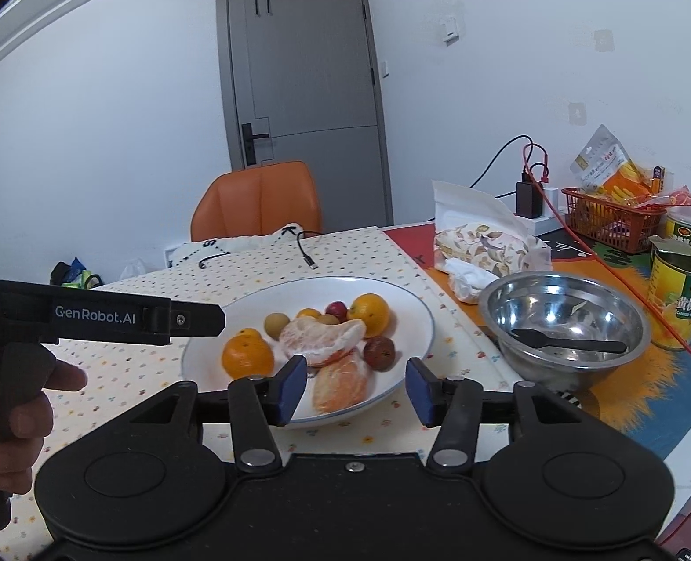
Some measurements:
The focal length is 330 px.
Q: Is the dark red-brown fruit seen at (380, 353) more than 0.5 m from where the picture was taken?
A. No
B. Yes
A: A
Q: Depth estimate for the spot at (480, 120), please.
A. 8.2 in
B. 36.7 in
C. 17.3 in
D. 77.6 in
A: B
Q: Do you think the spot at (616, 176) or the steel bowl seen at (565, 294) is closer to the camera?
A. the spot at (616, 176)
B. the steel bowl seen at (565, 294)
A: B
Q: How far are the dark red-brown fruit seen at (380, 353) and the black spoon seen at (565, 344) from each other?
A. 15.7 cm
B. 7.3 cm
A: A
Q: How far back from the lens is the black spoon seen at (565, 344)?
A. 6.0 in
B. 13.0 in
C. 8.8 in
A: C
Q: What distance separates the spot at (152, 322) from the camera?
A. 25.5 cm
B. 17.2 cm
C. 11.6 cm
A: C
